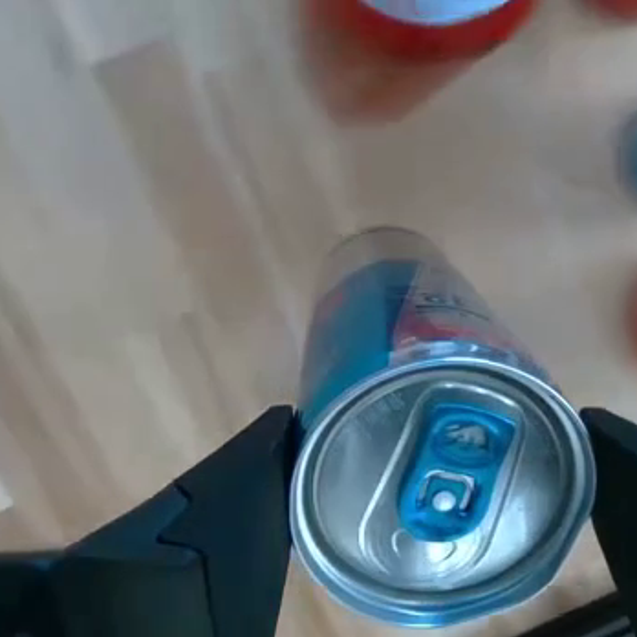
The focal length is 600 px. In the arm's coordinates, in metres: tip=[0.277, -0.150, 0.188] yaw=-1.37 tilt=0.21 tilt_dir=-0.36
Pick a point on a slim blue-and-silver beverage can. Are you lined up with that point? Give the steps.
Slim blue-and-silver beverage can: pixel (431, 440)
Going straight down, the gripper lands at: (453, 433)
Error right in the picture ≈ -0.006 m
Error up in the picture ≈ 0.002 m
Picture right, in the arm's axes = (cos(yaw), sin(yaw)) = (cos(-1.37), sin(-1.37)) = (0.199, -0.980)
Picture up, in the arm's axes = (-sin(yaw), cos(yaw)) = (0.980, 0.199)
Move = error right · picture right + error up · picture up = -0.006 · (0.199, -0.980) + 0.002 · (0.980, 0.199) = (0.001, 0.006) m
Target = tip + move = (0.277, -0.150) + (0.001, 0.006) = (0.278, -0.144) m
Distance to move = √(0.001² + 0.006²) = 0.006 m
Lined up (within 0.02 m)? 0.006 < 0.02, so yes
